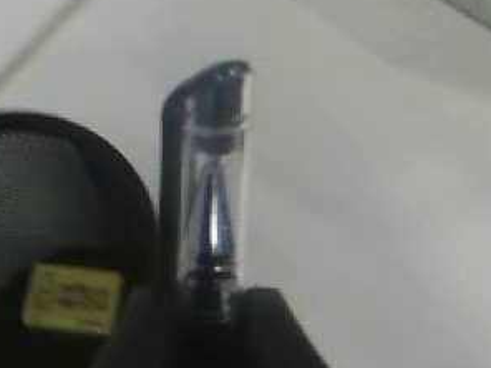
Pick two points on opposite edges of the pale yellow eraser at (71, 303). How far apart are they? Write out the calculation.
Actual span ≈ 2.3 cm
Edge pixels: (68, 331), (77, 266)
Span in pixels = √((77 − 68)² + (331 − 266)²) = 66 px
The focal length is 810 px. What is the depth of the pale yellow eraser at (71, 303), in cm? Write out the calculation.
Depth = focal length × actual span / span in pixels = 810 × 2.3 / 66 = 28.2 cm
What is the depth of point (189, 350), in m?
0.12
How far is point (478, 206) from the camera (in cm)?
30.0
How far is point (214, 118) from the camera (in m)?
0.11
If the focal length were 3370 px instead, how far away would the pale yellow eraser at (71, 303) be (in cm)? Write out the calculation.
Depth = focal length × actual span / span in pixels = 3370 × 2.3 / 66 = 117.4 cm
